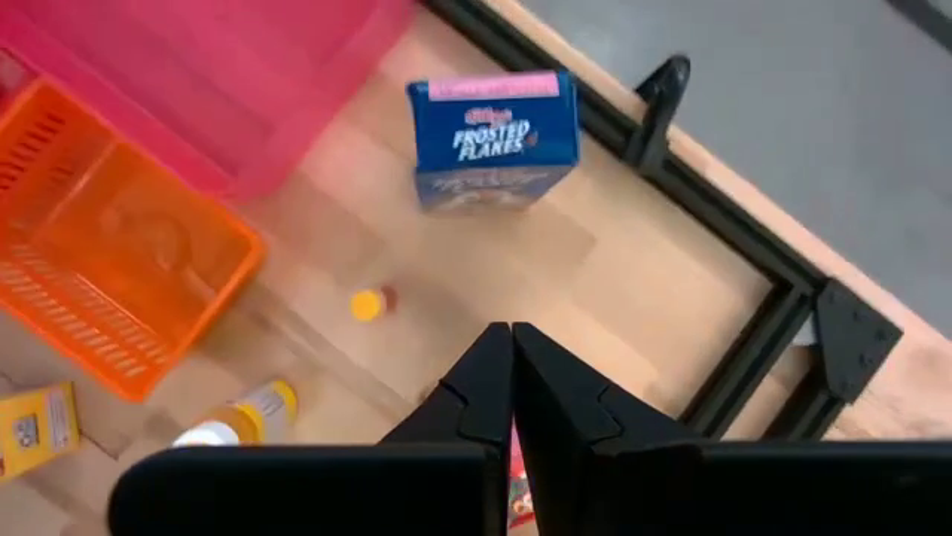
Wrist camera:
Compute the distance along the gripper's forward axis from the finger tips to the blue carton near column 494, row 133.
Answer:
Approx. 10.8 centimetres
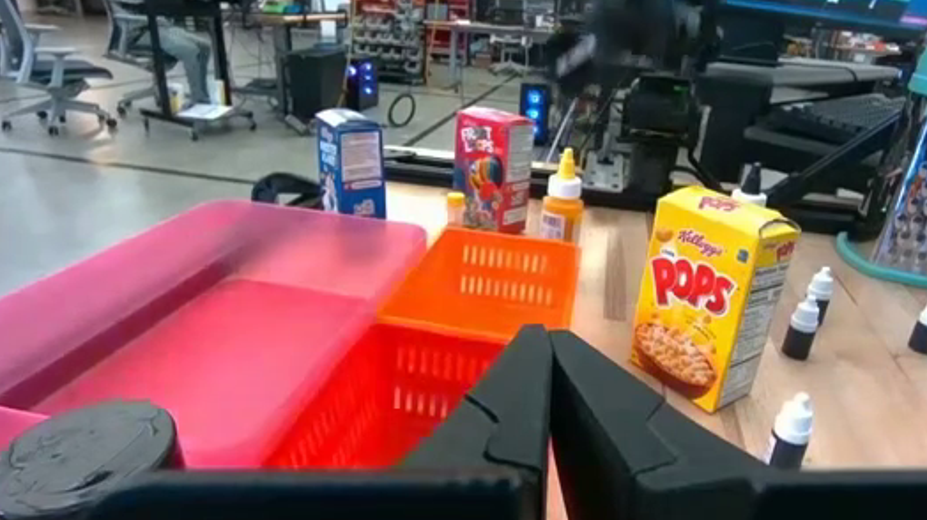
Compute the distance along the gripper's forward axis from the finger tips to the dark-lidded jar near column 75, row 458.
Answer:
Approx. 2.5 centimetres
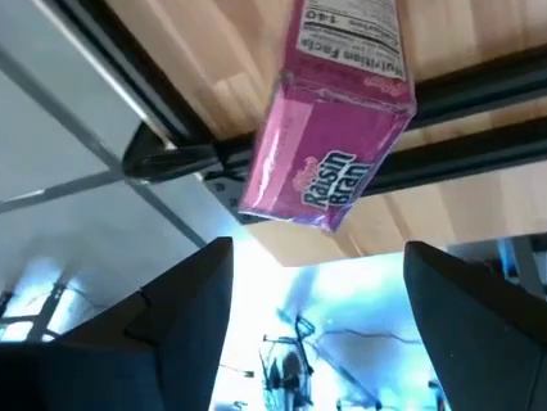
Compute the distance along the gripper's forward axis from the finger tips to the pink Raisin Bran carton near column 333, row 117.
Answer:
Approx. 2.6 centimetres
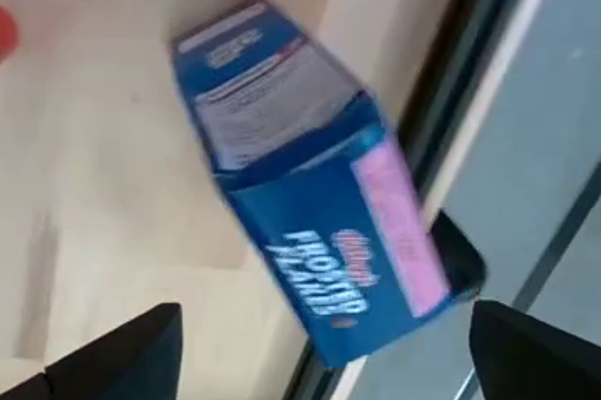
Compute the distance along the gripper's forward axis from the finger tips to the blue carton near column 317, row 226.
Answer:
Approx. 1.8 centimetres
